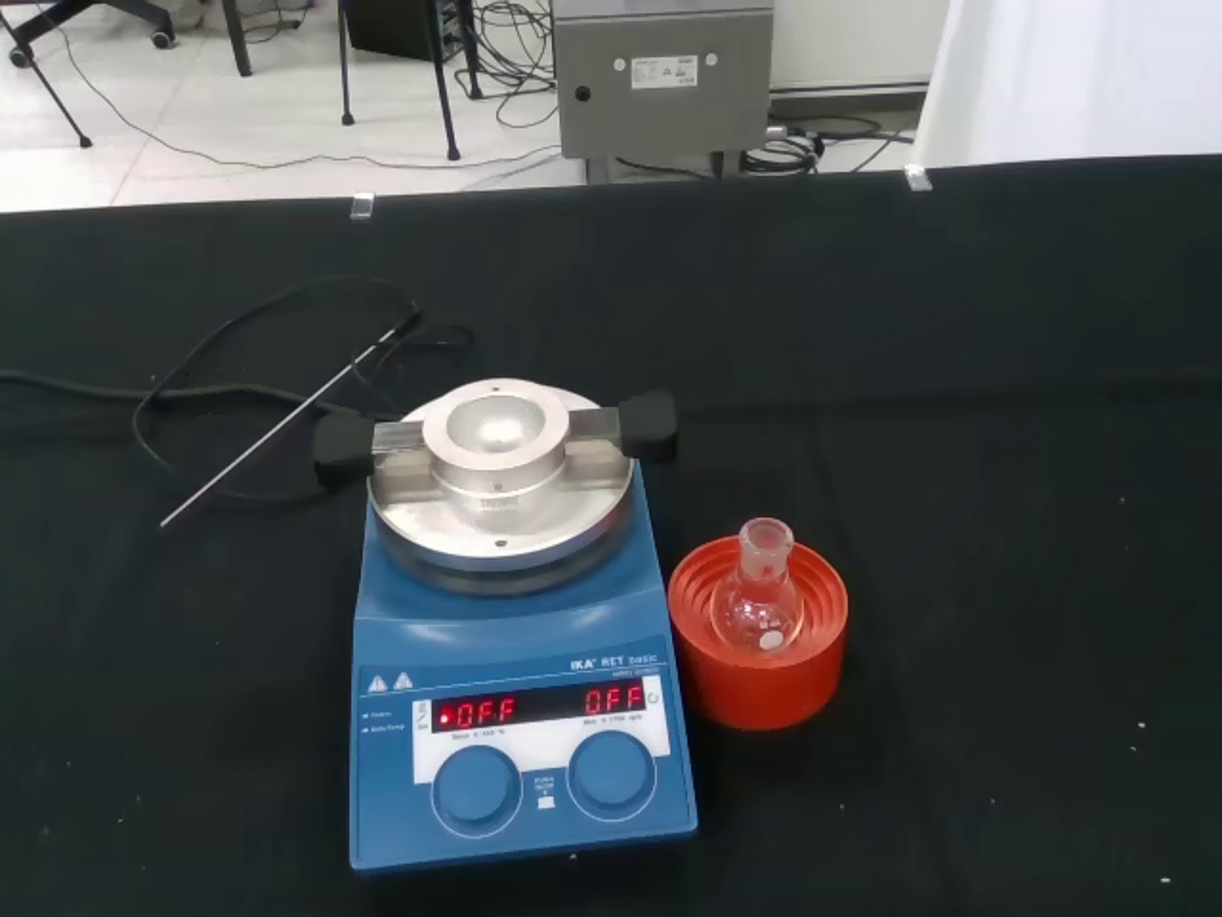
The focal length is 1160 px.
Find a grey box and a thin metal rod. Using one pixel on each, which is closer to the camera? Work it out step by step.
Grey box: at (665, 73), depth ≈ 229.4 cm
Thin metal rod: at (228, 470), depth ≈ 76.7 cm
Comparison: 76.7 < 229.4
Answer: thin metal rod
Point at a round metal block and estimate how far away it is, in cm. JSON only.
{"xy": [501, 472], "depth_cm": 58.5}
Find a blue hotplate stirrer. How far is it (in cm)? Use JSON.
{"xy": [518, 688], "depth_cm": 56.2}
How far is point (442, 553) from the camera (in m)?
0.580
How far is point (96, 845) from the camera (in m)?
0.564
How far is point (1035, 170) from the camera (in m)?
1.056
